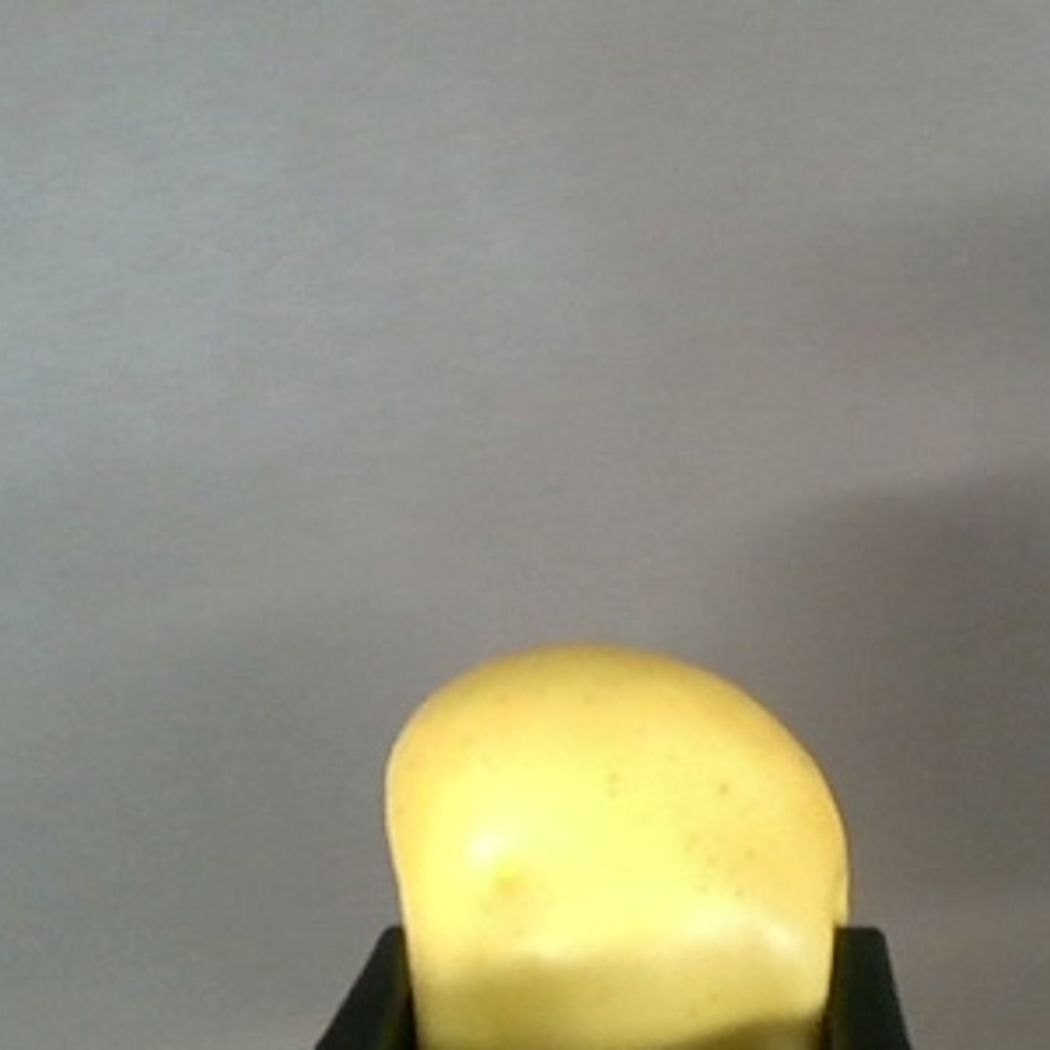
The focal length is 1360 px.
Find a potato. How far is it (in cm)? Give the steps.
Pixel: (617, 845)
Opposite edges: (418, 1008), (820, 1008)
Span in pixels = 820 - 418 = 402 px
Real span ~ 4.3 cm
Distance = focal length * real span / span in pixels = 1360 * 4.3 / 402 = 14.5 cm
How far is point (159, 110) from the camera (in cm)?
27.3
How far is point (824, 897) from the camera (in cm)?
14.9
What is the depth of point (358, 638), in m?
0.29
